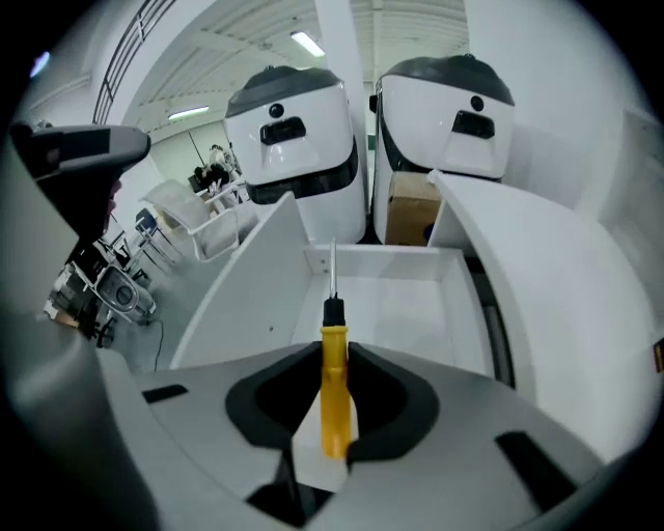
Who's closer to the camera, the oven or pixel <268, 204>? No oven visible
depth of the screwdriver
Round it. Around 9 cm
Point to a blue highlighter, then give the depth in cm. Not in view
